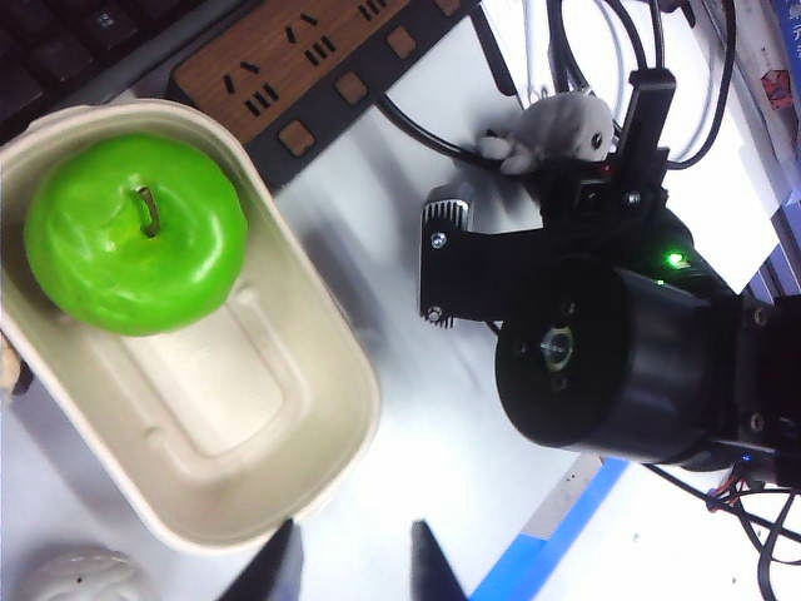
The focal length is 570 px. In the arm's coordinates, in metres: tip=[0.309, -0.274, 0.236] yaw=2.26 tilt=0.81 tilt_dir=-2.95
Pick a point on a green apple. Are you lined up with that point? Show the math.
Green apple: at (132, 231)
Where the gripper would land if it went straight down: (194, 445)
Error right in the image ~ -0.038 m
Error up in the image ~ 0.081 m
Image right, in the arm's axes = (cos(yaw), sin(yaw)) = (cos(2.26), sin(2.26)) = (-0.636, 0.772)
Image up, in the arm's axes = (-sin(yaw), cos(yaw)) = (-0.772, -0.636)
Move = error right * image right + error up * image up = -0.038 * (-0.636, 0.772) + 0.081 * (-0.772, -0.636) = (-0.038, -0.081) m
Target = tip + move = (0.309, -0.274) + (-0.038, -0.081) = (0.271, -0.355) m
Length of the move = sqrt((-0.038)**2 + (-0.081)**2) = 0.089 m
Lined up (within 0.02 m)? 0.089 >= 0.02, so no
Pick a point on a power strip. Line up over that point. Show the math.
Power strip: at (294, 64)
Where the gripper would land if it went straight down: (194, 445)
Error right in the image ~ 0.023 m
Error up in the image ~ 0.186 m
Image right, in the arm's axes = (cos(yaw), sin(yaw)) = (cos(2.26), sin(2.26)) = (-0.636, 0.772)
Image up, in the arm's axes = (-sin(yaw), cos(yaw)) = (-0.772, -0.636)
Move = error right * image right + error up * image up = 0.023 * (-0.636, 0.772) + 0.186 * (-0.772, -0.636) = (-0.158, -0.101) m
Target = tip + move = (0.309, -0.274) + (-0.158, -0.101) = (0.151, -0.375) m
Length of the move = sqrt((-0.158)**2 + (-0.101)**2) = 0.188 m
Lined up to begin with (within 0.02 m)? 0.188 >= 0.02, so no
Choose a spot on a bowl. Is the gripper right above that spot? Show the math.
Bowl: at (339, 415)
Where the gripper would land if it went straight down: (194, 445)
Error right in the image ~ 0.062 m
Error up in the image ~ 0.016 m
Image right, in the arm's axes = (cos(yaw), sin(yaw)) = (cos(2.26), sin(2.26)) = (-0.636, 0.772)
Image up, in the arm's axes = (-sin(yaw), cos(yaw)) = (-0.772, -0.636)
Move = error right * image right + error up * image up = 0.062 * (-0.636, 0.772) + 0.016 * (-0.772, -0.636) = (-0.052, 0.038) m
Target = tip + move = (0.309, -0.274) + (-0.052, 0.038) = (0.257, -0.236) m
Length of the move = sqrt((-0.052)**2 + 0.038**2) = 0.064 m
Lined up (within 0.02 m)? 0.064 >= 0.02, so no
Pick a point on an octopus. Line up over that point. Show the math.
Octopus: at (557, 125)
Where the gripper would land if it went straight down: (194, 445)
Error right in the image ~ 0.171 m
Error up in the image ~ 0.182 m
Image right, in the arm's axes = (cos(yaw), sin(yaw)) = (cos(2.26), sin(2.26)) = (-0.636, 0.772)
Image up, in the arm's axes = (-sin(yaw), cos(yaw)) = (-0.772, -0.636)
Move = error right * image right + error up * image up = 0.171 * (-0.636, 0.772) + 0.182 * (-0.772, -0.636) = (-0.249, 0.016) m
Target = tip + move = (0.309, -0.274) + (-0.249, 0.016) = (0.060, -0.258) m
Length of the move = sqrt((-0.249)**2 + 0.016**2) = 0.250 m
Lined up to begin with (within 0.02 m)? 0.250 >= 0.02, so no
